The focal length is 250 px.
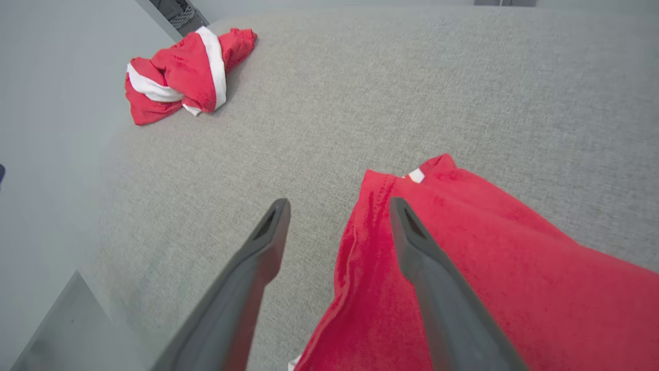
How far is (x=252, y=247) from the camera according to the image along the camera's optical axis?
0.262 feet

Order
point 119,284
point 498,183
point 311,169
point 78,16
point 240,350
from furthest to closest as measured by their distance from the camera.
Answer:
point 78,16 → point 119,284 → point 311,169 → point 498,183 → point 240,350

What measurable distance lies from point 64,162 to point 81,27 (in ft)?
1.087

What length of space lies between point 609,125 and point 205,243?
1.078ft

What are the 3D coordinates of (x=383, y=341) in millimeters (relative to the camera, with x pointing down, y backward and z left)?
(76, -122, -26)

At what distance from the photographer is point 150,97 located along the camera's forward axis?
1.121 feet

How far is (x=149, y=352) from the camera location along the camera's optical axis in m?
0.233

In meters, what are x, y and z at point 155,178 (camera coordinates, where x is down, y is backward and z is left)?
(-0.008, -0.313, 0.217)

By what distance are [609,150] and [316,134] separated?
211 millimetres

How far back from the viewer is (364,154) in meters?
0.212

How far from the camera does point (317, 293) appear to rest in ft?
0.596

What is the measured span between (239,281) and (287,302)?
13.5 cm

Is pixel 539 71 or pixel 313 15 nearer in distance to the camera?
pixel 539 71

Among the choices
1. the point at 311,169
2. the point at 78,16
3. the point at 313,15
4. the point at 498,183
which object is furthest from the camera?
the point at 78,16

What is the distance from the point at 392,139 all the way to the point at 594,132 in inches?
5.24

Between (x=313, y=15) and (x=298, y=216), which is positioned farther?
(x=313, y=15)

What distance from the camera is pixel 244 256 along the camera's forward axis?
7.6cm

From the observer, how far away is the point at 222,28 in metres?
0.445

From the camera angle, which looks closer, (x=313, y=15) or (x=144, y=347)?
(x=144, y=347)

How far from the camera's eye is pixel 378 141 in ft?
0.700

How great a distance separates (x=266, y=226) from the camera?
3.55 inches

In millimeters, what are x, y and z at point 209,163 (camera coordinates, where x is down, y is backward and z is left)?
(-23, -282, 133)

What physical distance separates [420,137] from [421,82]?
60 mm
